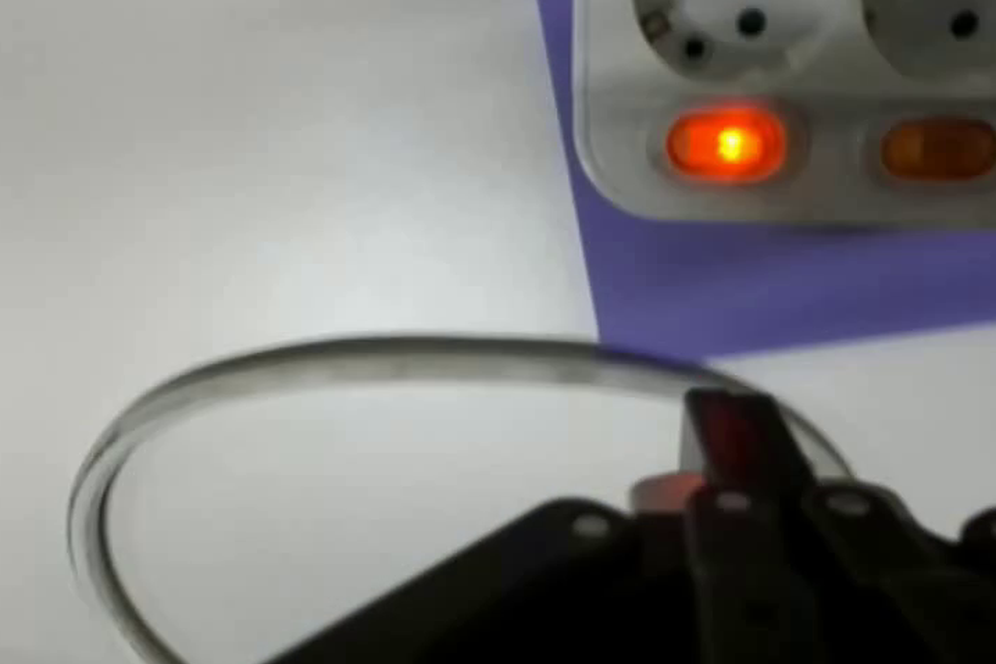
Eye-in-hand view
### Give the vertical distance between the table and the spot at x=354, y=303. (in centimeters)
0.0 cm

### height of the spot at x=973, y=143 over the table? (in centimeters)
4.2 cm

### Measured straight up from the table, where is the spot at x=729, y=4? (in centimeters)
3.0 cm

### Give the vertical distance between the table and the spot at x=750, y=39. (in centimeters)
3.1 cm

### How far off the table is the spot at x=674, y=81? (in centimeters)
3.9 cm

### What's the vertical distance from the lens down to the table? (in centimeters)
24.1 cm

